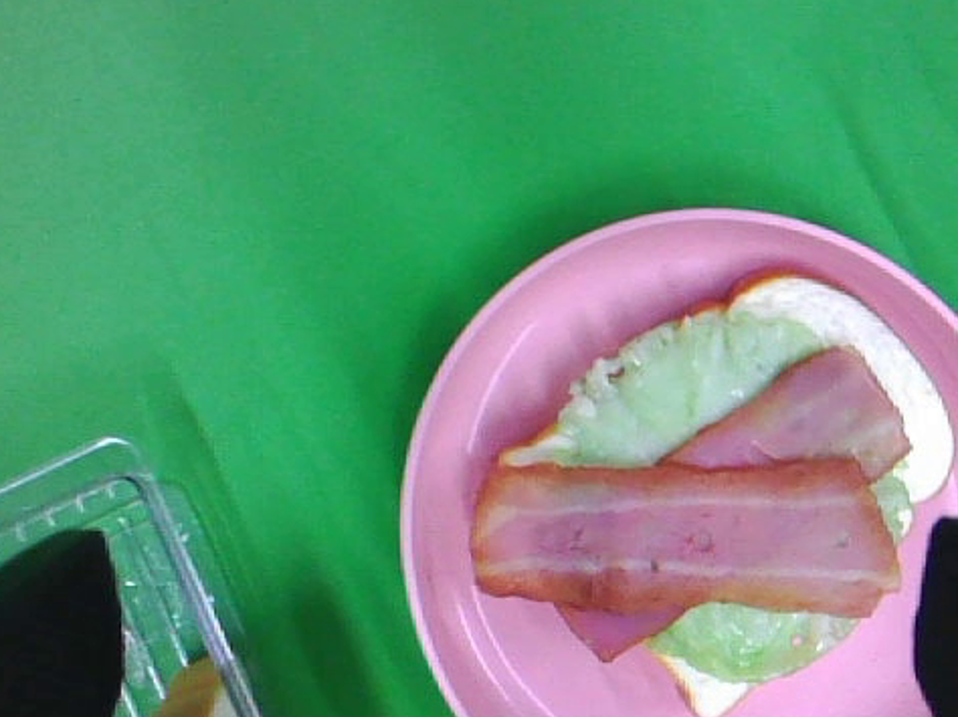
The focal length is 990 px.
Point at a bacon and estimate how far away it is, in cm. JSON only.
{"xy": [785, 536], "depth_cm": 32.2}
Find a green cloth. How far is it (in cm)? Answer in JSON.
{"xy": [219, 152], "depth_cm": 35.4}
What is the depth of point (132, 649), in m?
0.339
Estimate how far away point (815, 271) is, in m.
0.340
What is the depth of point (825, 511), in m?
0.322
